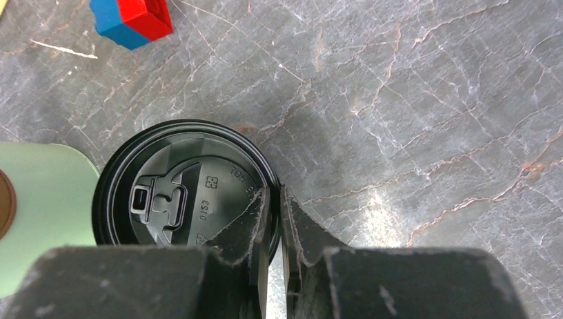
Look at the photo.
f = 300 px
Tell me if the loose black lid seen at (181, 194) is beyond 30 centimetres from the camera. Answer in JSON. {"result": false}
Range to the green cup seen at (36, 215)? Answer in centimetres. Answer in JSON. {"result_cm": 17.3}
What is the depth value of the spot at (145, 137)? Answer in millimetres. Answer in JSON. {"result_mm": 151}
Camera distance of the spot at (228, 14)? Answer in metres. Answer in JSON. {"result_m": 0.212}
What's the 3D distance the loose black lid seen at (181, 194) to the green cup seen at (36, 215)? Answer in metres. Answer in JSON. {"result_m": 0.093}
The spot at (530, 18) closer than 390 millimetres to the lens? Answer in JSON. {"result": true}
